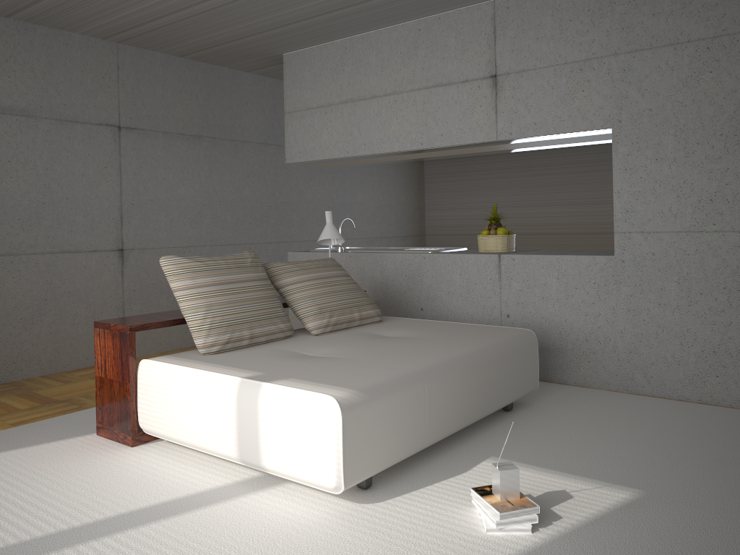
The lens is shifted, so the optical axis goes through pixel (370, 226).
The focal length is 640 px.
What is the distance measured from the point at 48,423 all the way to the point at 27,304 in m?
1.70

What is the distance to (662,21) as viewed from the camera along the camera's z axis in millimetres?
4535

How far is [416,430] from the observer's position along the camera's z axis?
328 centimetres

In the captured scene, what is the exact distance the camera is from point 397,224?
10037mm

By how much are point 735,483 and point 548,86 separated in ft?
10.2

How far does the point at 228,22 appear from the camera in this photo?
5.79 m

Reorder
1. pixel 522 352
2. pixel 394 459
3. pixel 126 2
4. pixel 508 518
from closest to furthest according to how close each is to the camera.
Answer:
pixel 508 518 → pixel 394 459 → pixel 522 352 → pixel 126 2

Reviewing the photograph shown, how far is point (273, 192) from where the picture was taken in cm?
795

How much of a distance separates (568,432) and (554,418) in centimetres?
29

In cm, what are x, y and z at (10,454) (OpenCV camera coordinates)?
(-208, 132, 370)

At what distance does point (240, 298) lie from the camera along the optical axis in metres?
4.12

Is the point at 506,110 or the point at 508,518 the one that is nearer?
the point at 508,518

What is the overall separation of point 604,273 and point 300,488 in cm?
286

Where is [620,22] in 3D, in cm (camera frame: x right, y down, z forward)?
(185, -151, 471)

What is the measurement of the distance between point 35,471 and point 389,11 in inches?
170

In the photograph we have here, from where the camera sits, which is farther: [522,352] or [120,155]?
[120,155]

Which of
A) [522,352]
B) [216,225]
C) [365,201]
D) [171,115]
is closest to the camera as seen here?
[522,352]

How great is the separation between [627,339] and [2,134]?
5.36m

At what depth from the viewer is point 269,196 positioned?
790 cm

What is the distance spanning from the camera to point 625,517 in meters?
2.74

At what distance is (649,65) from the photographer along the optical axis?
4593mm

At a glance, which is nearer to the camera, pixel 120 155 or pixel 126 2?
pixel 126 2

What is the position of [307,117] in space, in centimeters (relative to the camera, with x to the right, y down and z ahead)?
(-65, -114, 668)
